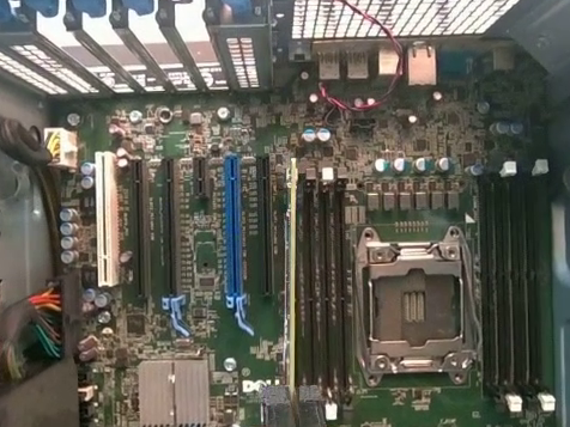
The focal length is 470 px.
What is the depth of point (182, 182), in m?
0.31
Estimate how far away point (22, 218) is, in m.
0.28
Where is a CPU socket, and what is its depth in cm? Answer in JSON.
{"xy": [412, 325], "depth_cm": 30.6}
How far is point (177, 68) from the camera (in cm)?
26.4
